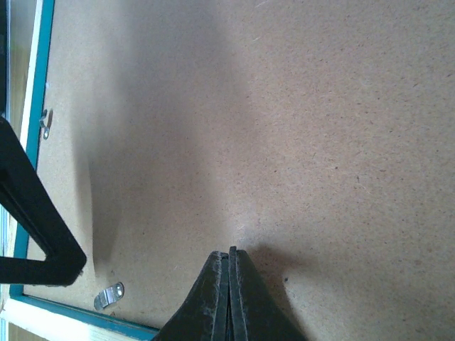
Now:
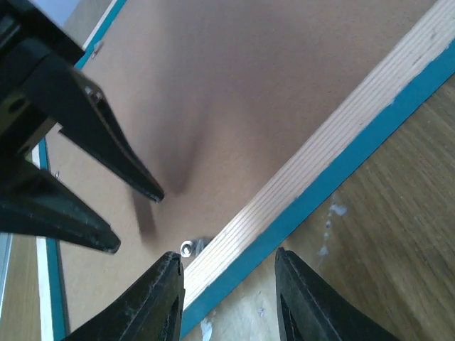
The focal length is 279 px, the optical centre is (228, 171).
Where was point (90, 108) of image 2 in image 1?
moved
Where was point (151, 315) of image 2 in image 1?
on the gripper
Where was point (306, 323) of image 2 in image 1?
on the gripper
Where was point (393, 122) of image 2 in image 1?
out of view
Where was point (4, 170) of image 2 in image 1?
out of view
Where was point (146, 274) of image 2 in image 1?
on the gripper
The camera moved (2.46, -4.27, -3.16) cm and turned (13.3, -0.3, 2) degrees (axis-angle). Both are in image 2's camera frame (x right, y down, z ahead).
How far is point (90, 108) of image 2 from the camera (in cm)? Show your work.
In image 1: it moved, so can't triangulate
Depth ~ 11.7 cm
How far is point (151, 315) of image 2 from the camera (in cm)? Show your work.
In image 1: it moves with the camera, so can't triangulate
Depth ~ 6.5 cm
